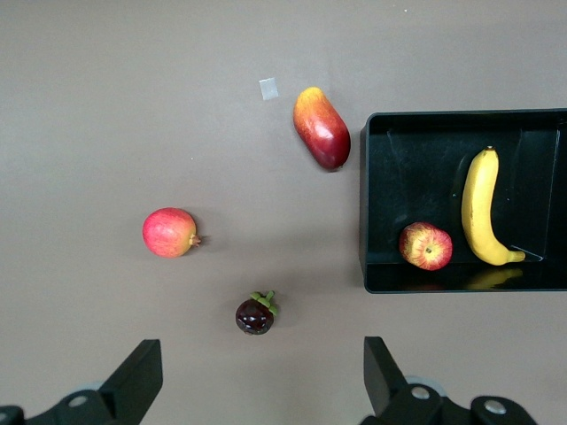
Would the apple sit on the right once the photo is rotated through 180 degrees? no
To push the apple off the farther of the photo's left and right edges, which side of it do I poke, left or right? right
